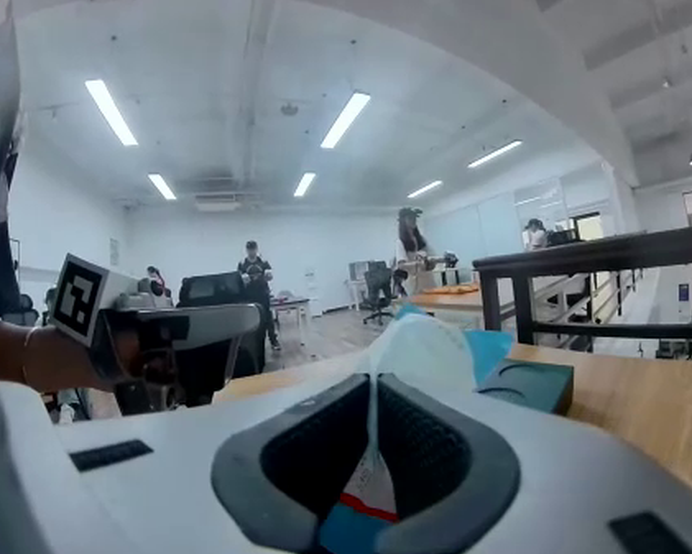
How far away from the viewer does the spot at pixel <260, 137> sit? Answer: 13ft
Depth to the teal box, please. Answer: 1ft
